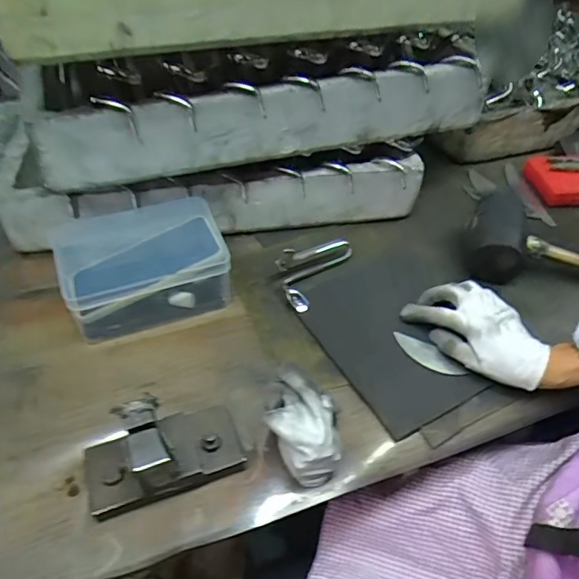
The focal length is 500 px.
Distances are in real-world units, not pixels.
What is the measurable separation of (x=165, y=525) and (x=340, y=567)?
0.713 feet

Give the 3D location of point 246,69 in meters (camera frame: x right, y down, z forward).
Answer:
(-0.045, -0.232, 0.533)

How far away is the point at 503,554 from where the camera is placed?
489 mm

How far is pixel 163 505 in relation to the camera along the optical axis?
1.411 ft

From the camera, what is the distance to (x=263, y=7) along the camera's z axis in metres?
0.54

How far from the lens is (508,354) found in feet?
1.67

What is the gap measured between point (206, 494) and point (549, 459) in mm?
347

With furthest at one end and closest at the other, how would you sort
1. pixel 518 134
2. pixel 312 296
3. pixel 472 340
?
pixel 518 134, pixel 312 296, pixel 472 340

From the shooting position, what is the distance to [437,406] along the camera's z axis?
1.667 feet

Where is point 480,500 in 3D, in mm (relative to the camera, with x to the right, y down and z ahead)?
(197, 217, 517)

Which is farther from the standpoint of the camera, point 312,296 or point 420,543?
point 312,296

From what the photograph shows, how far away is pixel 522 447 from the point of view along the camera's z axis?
21.68 inches

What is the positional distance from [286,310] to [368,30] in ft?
1.05

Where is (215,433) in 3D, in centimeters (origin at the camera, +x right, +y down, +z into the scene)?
(-6.6, 12.9, 45.1)

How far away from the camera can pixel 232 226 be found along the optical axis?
2.241ft

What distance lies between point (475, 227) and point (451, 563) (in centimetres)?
39.3

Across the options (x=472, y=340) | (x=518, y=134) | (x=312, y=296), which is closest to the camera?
(x=472, y=340)

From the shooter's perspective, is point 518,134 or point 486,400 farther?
point 518,134

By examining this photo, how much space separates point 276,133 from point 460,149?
0.39 m

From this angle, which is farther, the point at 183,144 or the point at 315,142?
the point at 315,142

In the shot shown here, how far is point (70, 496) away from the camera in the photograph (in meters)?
0.43

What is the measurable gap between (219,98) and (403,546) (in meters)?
0.51

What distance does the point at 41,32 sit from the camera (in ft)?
1.35
